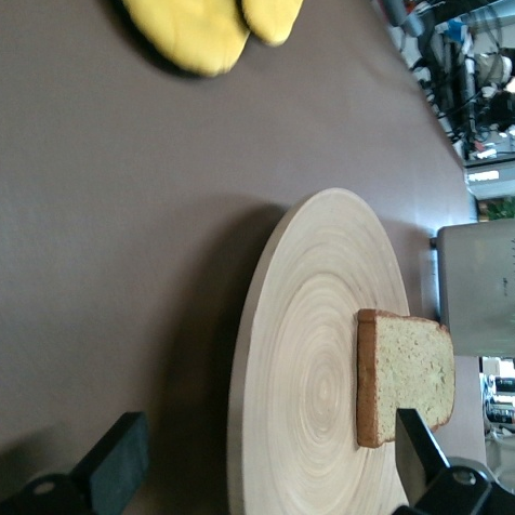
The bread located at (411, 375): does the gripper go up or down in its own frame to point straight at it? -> Shift down.
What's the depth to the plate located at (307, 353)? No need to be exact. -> Approximately 291 mm.
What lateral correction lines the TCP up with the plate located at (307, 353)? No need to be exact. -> Looks like 16 mm right.
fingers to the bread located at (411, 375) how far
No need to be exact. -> Something like 265 mm.
